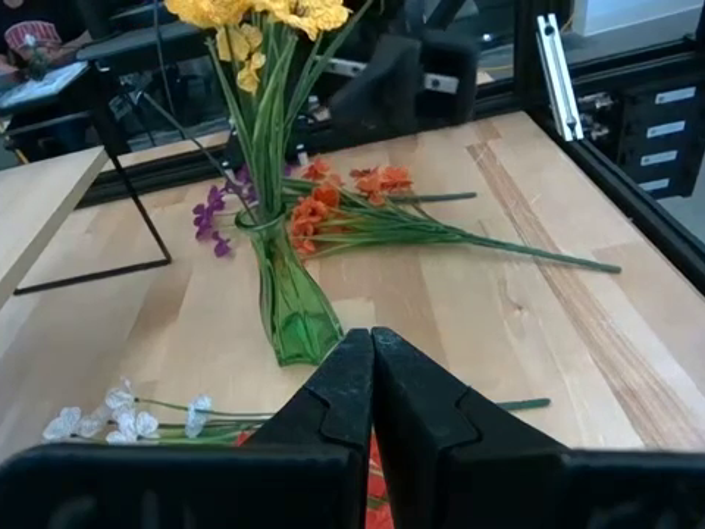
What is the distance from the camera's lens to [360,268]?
0.466 meters

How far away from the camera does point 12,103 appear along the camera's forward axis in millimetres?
1636

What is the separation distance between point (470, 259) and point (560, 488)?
0.423m

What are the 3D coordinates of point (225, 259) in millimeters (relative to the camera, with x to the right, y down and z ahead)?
(-142, -6, 520)

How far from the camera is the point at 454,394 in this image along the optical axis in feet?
0.240

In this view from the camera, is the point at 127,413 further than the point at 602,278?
No

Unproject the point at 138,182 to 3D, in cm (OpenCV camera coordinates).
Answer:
(-32.4, -12.3, 69.3)

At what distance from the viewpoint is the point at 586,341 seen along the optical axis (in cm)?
35.6

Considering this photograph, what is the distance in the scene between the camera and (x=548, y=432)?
306 mm

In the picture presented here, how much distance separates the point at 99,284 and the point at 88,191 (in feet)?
0.805

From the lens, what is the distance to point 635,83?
66.9 cm

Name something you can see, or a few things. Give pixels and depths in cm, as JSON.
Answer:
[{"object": "vase", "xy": [285, 300], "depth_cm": 34.2}]

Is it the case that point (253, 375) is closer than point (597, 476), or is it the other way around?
point (597, 476)

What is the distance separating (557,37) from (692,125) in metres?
0.255

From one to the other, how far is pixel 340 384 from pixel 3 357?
0.522 meters

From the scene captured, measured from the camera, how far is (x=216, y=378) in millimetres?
387

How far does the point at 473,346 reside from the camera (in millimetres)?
370

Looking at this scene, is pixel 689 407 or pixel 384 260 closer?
pixel 689 407
